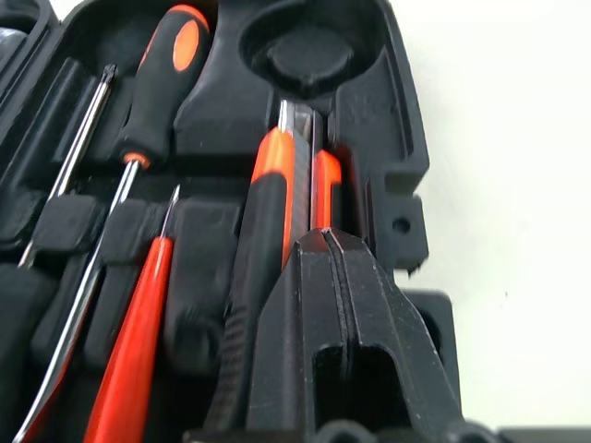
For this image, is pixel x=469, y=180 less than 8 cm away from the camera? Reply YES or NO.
NO.
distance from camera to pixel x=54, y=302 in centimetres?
10.1 cm.
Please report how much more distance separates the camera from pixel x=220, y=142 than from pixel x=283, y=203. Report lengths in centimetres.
2.5 cm.
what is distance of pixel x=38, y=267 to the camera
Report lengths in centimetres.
10.8 cm.
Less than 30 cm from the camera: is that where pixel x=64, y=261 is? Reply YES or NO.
YES.
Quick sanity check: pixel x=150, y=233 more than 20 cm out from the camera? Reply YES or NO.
NO.
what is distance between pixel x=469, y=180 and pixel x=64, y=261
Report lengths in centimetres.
13.9 cm.
